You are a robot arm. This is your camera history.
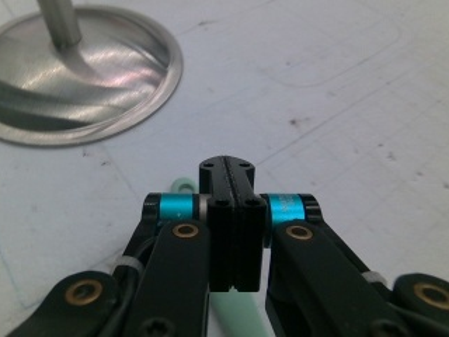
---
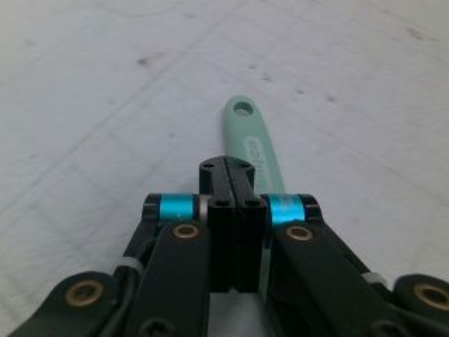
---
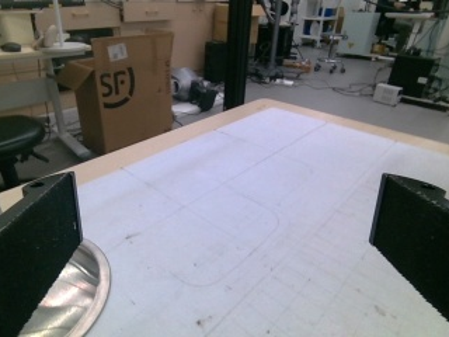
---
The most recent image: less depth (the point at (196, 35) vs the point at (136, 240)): The point at (136, 240)
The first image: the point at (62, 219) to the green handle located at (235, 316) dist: 9.0 centimeters
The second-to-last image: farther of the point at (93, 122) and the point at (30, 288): The point at (93, 122)
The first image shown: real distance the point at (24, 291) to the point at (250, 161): 12.4 centimeters
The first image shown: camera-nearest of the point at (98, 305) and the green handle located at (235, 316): The point at (98, 305)
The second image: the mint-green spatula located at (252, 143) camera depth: 11.2 centimeters
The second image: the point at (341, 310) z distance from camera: 4.9 centimeters
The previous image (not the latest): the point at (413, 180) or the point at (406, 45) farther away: The point at (406, 45)
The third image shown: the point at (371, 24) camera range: 477.7 centimeters
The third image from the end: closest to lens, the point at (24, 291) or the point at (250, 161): The point at (24, 291)
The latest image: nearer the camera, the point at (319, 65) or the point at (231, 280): The point at (231, 280)
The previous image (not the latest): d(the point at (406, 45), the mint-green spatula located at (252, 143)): 11.9 centimeters
